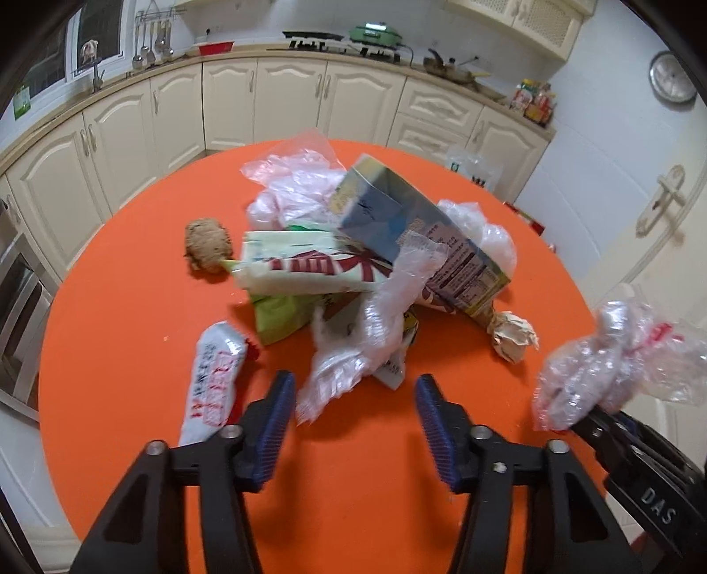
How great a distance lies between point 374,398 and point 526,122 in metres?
1.661

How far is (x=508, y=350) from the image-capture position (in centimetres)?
18.2

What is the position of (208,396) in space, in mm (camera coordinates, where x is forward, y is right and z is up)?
(129, -76, -44)

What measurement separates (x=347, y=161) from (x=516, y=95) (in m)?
1.601

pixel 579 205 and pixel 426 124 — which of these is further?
pixel 426 124

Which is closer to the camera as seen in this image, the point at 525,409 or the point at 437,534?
the point at 437,534

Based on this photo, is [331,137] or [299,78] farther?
[331,137]

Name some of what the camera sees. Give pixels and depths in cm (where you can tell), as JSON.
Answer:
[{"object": "blue carton", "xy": [389, 216], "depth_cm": 13.5}, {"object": "round orange table", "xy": [133, 309], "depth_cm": 14.6}, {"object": "crinkled clear wrapper", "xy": [354, 353]}, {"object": "white door", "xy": [654, 212]}, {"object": "green wrapper", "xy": [279, 318], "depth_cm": 15.4}, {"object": "white-and-red packet", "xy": [305, 269], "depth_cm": 12.6}]

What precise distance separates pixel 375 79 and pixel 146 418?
1635 millimetres

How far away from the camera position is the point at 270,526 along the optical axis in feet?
0.342

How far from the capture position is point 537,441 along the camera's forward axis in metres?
0.152

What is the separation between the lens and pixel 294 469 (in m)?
0.124

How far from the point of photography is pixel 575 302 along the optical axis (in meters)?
0.247

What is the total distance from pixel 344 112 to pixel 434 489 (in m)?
1.691

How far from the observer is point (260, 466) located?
0.069 metres

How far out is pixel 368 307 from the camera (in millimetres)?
134

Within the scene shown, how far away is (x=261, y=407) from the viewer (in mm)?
92

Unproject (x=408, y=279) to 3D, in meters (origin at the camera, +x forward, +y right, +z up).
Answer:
(0.127, 0.024, 0.014)
